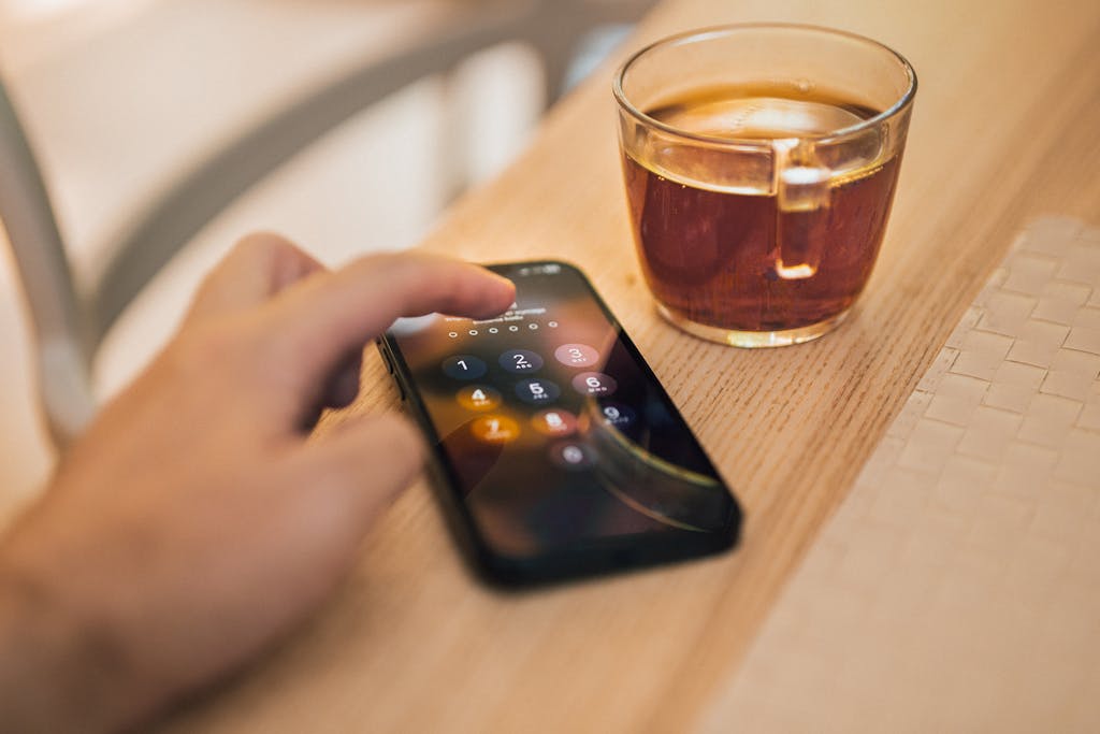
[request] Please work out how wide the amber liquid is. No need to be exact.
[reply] 3 inches
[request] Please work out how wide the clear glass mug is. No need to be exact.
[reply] 3 inches
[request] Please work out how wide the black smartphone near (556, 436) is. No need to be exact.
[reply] 3 inches
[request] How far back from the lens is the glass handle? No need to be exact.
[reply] 18 inches
